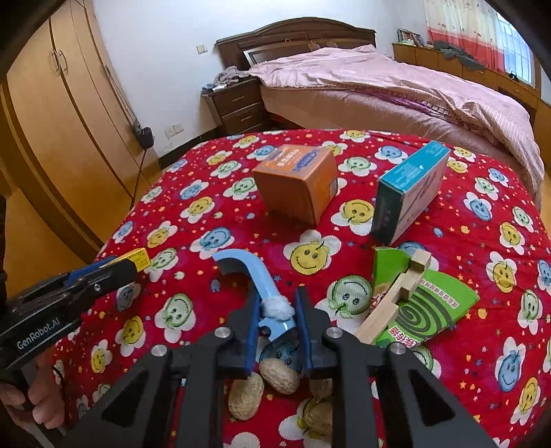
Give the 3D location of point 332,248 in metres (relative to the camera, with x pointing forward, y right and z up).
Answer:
(0.144, 0.039, -0.007)

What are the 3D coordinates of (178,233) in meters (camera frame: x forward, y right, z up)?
(0.197, -0.099, 0.006)

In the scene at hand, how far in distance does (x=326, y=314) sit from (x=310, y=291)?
3.8 centimetres

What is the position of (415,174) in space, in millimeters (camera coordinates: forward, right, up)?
(104, 85, 39)

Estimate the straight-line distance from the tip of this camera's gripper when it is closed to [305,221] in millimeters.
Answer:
65

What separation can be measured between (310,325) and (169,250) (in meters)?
0.155

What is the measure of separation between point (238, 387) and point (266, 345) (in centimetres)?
3.1

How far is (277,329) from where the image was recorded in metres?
0.091

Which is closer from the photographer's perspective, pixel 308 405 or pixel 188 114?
pixel 308 405

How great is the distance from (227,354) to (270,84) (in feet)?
5.553

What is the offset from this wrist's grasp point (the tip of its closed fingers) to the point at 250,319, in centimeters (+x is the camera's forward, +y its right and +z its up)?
(-4.3, -1.2, 0.2)

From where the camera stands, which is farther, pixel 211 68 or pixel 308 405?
pixel 211 68

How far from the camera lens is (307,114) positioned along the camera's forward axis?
112.9 centimetres

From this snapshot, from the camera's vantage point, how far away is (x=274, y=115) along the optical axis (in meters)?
1.507

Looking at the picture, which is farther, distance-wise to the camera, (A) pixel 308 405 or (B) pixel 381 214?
(B) pixel 381 214

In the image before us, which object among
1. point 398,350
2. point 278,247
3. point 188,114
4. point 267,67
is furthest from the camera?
point 188,114

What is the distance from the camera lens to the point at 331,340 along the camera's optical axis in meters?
0.071

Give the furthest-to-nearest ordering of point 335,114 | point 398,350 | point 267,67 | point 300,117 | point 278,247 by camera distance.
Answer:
point 267,67 > point 300,117 > point 335,114 > point 278,247 > point 398,350

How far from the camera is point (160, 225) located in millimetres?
215

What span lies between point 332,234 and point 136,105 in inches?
80.37

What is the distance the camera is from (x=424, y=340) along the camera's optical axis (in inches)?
3.22

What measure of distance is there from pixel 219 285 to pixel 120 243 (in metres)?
0.178

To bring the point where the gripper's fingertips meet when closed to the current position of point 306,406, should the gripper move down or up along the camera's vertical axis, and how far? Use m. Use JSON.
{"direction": "down", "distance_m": 0.051}

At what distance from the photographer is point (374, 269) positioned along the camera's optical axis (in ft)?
0.313

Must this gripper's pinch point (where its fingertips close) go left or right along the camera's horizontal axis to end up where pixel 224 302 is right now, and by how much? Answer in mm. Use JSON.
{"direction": "left", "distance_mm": 36}

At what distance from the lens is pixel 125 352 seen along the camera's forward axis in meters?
0.124

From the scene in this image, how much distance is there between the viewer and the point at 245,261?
0.129 m
